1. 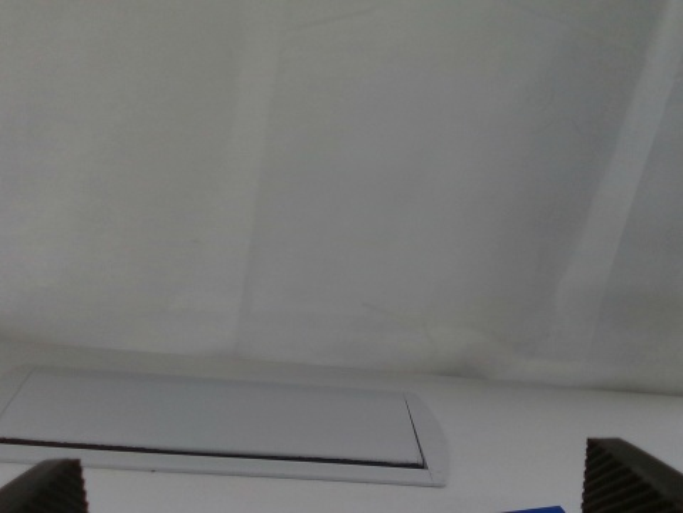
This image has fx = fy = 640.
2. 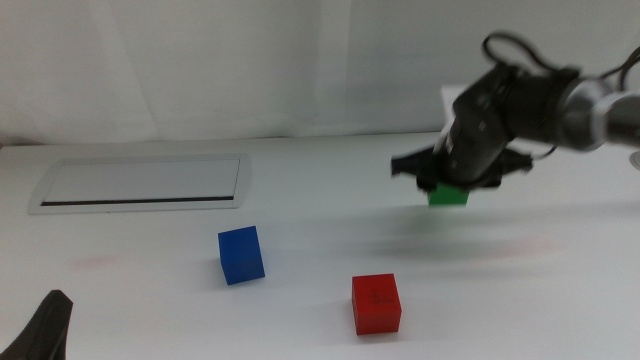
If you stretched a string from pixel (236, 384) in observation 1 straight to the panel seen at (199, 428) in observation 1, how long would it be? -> 7 centimeters
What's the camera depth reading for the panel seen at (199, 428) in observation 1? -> 46 centimeters
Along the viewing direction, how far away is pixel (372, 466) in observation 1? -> 44 centimeters
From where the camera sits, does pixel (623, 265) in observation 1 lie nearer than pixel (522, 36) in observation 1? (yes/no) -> no
